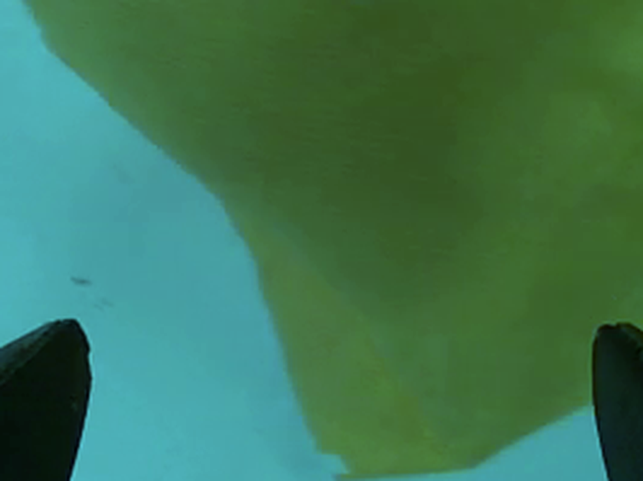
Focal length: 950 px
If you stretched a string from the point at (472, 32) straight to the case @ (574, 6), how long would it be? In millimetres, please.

Approx. 30 mm

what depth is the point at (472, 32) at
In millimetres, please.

Approx. 277 mm

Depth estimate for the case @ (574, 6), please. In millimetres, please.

Approx. 273 mm

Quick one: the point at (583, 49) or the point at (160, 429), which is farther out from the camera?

The point at (160, 429)

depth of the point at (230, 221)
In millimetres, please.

Approx. 310 mm

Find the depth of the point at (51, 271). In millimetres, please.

Approx. 313 mm

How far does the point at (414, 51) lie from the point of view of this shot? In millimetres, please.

Approx. 278 mm

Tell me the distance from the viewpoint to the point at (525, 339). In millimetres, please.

Approx. 316 mm

